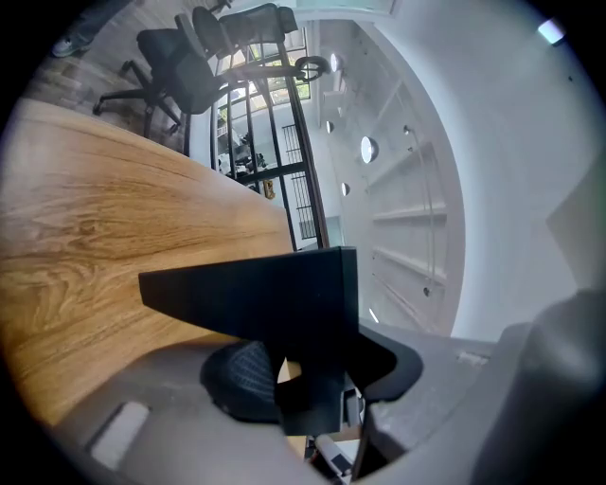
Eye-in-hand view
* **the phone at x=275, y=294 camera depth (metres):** 0.070
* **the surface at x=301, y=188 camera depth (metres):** 5.261
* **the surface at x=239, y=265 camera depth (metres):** 0.074
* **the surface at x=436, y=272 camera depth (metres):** 2.447
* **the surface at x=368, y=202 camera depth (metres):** 5.283
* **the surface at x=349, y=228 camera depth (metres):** 5.676
